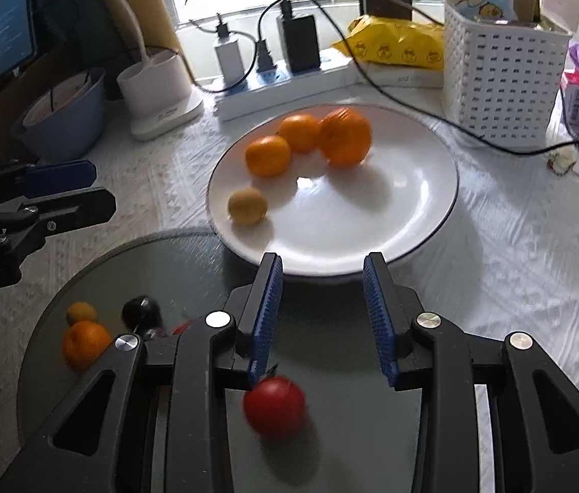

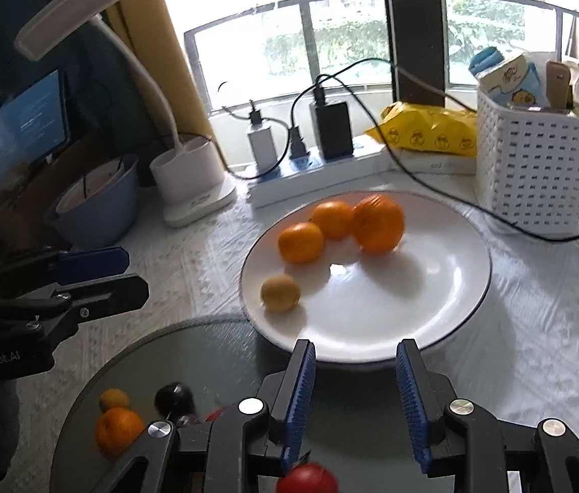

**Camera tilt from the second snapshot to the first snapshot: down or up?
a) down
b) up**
a

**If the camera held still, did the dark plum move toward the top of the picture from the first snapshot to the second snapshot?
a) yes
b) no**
b

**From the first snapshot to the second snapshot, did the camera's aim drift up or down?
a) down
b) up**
b

